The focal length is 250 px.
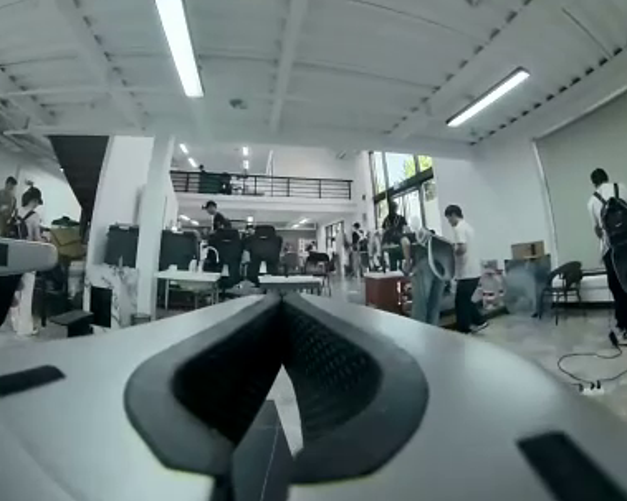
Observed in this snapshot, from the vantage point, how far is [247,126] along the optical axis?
346.0cm

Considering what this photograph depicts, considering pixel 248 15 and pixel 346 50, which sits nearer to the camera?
pixel 248 15

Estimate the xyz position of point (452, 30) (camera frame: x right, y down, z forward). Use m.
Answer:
(1.487, -2.002, 1.698)

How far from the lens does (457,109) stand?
3.218 meters

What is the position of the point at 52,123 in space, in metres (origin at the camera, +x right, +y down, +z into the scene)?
(-4.259, -1.712, 2.402)

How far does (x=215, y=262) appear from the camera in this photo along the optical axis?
146.34 inches

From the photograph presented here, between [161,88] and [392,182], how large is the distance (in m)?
5.749

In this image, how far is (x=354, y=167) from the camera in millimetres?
6327

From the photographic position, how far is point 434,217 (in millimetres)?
6395

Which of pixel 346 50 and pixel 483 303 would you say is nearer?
pixel 346 50

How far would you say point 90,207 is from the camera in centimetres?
385.0

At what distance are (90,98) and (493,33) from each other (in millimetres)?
5249

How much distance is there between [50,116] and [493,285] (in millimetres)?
8246

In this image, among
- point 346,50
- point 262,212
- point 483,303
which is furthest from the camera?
point 262,212

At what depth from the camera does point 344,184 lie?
6.395 meters

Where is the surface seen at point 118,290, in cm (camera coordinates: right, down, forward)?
(-220.8, 60.7, 250.2)

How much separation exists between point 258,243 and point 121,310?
84.31 inches

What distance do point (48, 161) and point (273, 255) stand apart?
557.5cm

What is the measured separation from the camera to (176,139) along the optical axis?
125.96 inches

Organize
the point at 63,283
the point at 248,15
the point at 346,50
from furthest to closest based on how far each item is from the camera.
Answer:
the point at 63,283 → the point at 346,50 → the point at 248,15

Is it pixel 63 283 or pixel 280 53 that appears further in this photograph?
pixel 63 283

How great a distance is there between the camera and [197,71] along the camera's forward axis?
1.741 metres

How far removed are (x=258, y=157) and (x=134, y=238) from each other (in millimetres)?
3377
